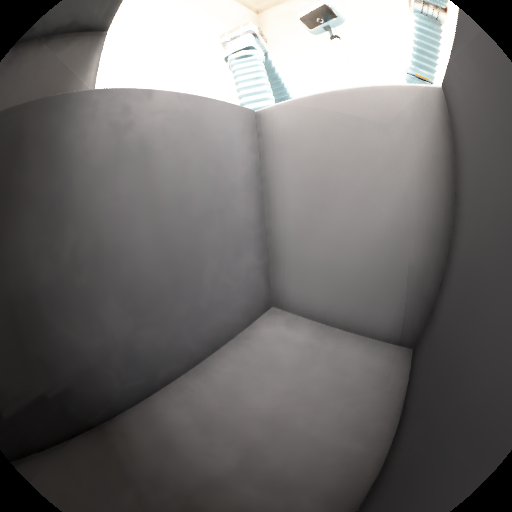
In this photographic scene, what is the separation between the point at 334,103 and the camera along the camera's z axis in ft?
0.499

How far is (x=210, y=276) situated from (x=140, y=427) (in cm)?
19.1

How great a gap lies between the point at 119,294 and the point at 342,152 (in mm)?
255

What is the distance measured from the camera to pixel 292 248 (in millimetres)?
257

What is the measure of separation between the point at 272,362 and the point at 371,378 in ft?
0.390

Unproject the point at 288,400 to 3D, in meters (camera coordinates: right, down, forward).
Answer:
(0.033, 0.145, 0.155)

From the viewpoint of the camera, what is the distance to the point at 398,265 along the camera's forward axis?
17.0 cm

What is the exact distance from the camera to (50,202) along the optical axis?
0.078m

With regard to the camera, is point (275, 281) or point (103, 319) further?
point (275, 281)

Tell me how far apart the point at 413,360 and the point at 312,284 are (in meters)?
0.174

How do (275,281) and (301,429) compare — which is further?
(275,281)

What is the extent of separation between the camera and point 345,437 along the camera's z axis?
0.103 metres

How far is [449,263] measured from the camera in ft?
0.388

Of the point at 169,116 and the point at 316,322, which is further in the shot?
the point at 316,322

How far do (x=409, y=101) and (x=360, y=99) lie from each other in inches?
2.09

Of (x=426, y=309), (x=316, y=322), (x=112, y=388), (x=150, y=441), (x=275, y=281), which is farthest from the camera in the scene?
(x=275, y=281)

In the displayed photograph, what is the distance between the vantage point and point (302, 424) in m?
0.127

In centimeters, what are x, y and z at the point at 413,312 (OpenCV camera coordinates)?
(18.5, 6.6, 16.8)

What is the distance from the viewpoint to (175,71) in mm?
740

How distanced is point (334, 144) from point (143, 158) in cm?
18.9

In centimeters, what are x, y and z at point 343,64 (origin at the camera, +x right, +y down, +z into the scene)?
(31.0, -67.9, 39.2)

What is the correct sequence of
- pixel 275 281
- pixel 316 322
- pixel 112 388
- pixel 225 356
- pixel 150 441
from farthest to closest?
pixel 275 281 > pixel 316 322 > pixel 225 356 > pixel 112 388 > pixel 150 441

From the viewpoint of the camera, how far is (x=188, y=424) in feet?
0.426
